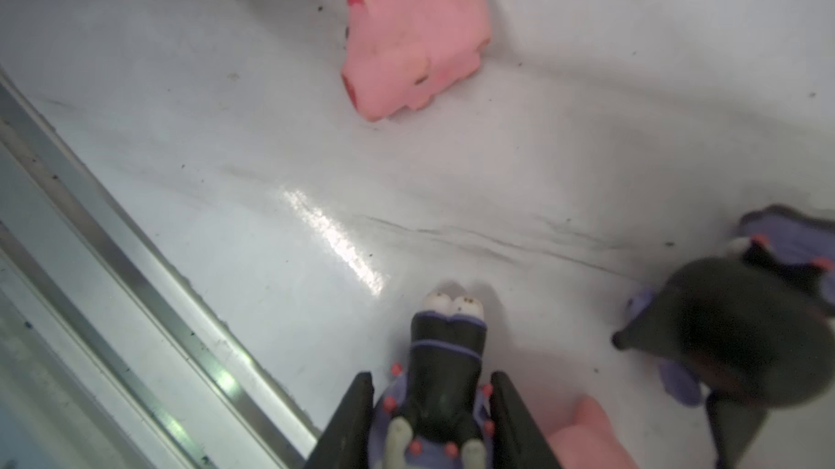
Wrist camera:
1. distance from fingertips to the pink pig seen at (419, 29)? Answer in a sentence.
The pink pig seen at (419, 29) lies roughly 0.095 m from the fingertips.
